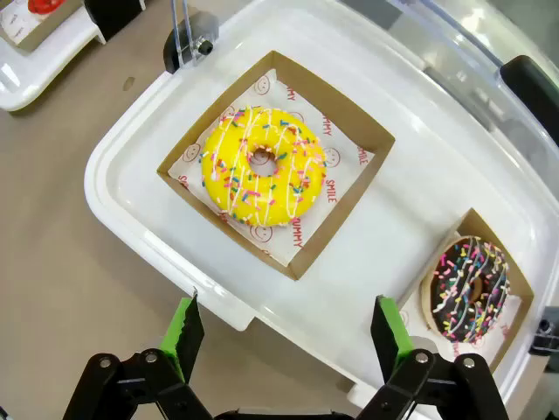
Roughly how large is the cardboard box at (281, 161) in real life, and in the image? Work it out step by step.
Actual size ≈ 13.3 cm
Edge pixels: (211, 105), (348, 215)
Size in pixels = √((348 − 211)² + (215 − 105)²) = 176 px
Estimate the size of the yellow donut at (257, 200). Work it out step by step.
Actual size ≈ 8.8 cm
Edge pixels: (212, 133), (314, 201)
Size in pixels = √((314 − 212)² + (201 − 133)²) = 123 px
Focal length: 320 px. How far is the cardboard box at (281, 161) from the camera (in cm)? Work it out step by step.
Distance from the camera = focal length × actual size / size in pixels = 320 × 13.3 / 176 = 24.2 cm
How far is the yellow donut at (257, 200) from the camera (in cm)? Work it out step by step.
Distance from the camera = focal length × actual size / size in pixels = 320 × 8.8 / 123 = 22.9 cm
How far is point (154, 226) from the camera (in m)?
0.229
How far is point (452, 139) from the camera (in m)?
0.281
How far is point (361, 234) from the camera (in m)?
0.253
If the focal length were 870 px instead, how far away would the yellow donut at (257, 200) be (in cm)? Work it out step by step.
Distance from the camera = focal length × actual size / size in pixels = 870 × 8.8 / 123 = 62.2 cm
